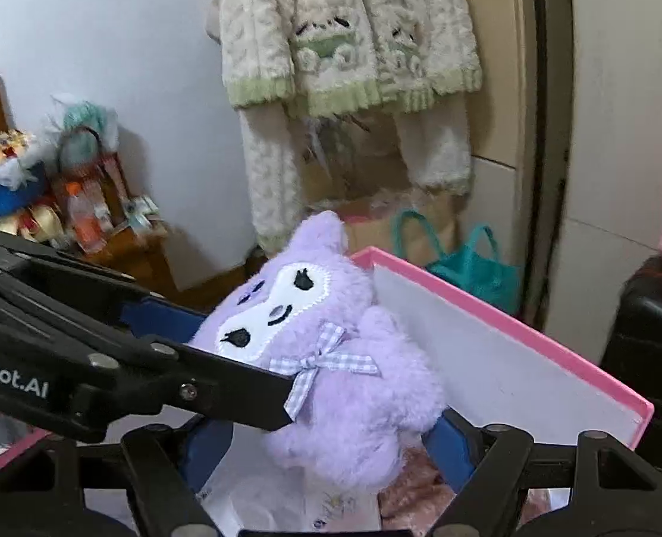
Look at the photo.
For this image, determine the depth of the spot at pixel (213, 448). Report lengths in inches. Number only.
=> 4.7
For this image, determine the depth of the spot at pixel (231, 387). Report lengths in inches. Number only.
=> 4.6
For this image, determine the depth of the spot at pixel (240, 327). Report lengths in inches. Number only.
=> 6.2
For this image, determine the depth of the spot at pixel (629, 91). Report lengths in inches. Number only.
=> 24.8
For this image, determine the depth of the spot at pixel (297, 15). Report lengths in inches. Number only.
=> 28.3
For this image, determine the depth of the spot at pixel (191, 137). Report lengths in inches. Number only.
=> 52.0
